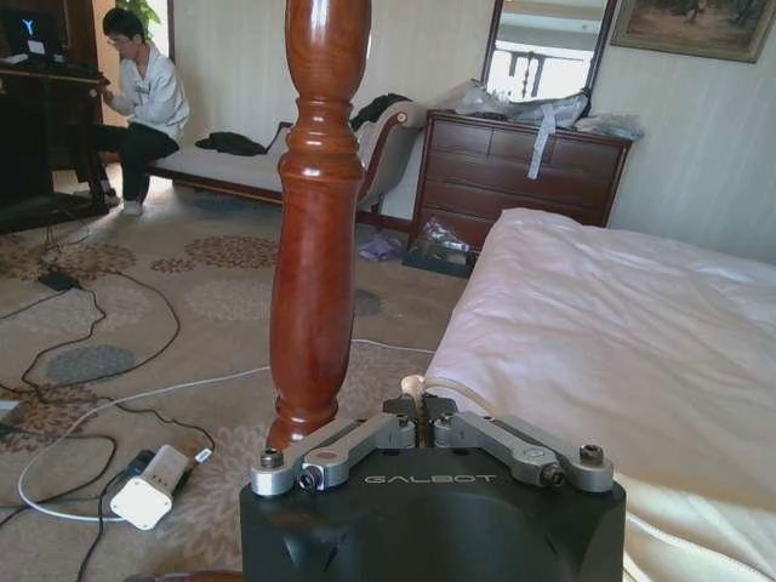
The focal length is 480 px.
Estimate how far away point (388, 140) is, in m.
2.740
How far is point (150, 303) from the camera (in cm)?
194.9
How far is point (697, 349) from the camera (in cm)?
69.2
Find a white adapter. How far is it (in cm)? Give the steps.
Pixel: (143, 500)
Edges: (140, 475), (171, 504)
Size in pixels = sqrt((171 - 140)**2 + (504 - 475)**2) = 42 px
True size ~ 8.8 cm
Depth = focal length * true size / size in pixels = 480 * 8.8 / 42 = 100.6 cm
